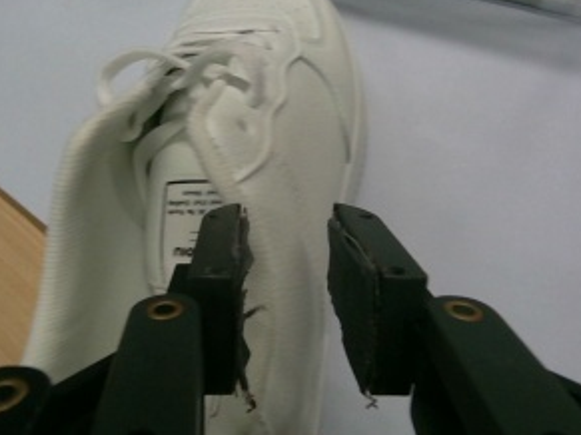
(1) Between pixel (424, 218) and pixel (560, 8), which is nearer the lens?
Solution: Pixel (424, 218)
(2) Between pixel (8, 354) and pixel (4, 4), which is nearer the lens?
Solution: Pixel (8, 354)
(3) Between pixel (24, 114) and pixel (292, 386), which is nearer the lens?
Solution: Pixel (292, 386)
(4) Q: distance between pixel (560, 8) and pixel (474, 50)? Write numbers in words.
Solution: Five centimetres
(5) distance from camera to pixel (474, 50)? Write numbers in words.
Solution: Twenty-five centimetres
